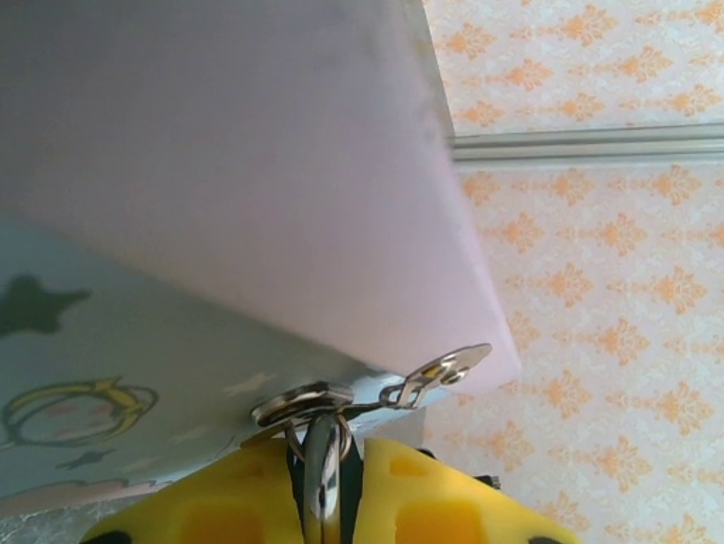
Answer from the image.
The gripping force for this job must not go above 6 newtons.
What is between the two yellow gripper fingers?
A shiny silver metal piece

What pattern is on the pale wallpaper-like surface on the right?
It has a repeating orange ornamental, flower-like pattern.

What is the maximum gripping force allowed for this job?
The maximum gripping force allowed is 6 newtons.

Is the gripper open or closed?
The gripper is mostly closed, with only a narrow gap between its fingers.

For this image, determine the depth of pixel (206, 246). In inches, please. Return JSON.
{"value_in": 1.8}

